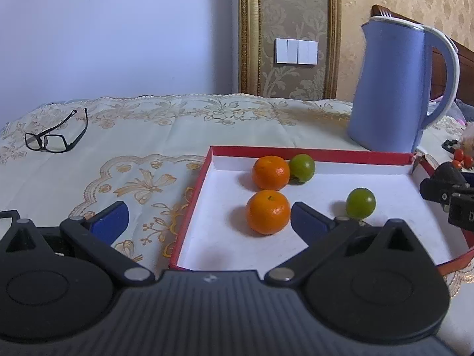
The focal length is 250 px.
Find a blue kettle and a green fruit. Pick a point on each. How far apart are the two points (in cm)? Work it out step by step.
Blue kettle: at (390, 116), depth ≈ 32.2 cm
Green fruit: at (302, 166), depth ≈ 27.9 cm
Difference in the image plane ≈ 19.8 cm
Depth difference = 32.2 - 27.9 = 4.3 cm
Total distance = √(difference in the image plane² + depth difference²) = √(19.8² + 4.3²) = 20.3 cm
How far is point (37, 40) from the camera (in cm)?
75.2
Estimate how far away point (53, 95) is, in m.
0.86
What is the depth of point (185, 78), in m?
0.90
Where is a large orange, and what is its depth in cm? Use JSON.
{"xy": [267, 208], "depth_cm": 21.0}
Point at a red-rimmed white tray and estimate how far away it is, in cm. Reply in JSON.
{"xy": [216, 239], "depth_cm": 22.1}
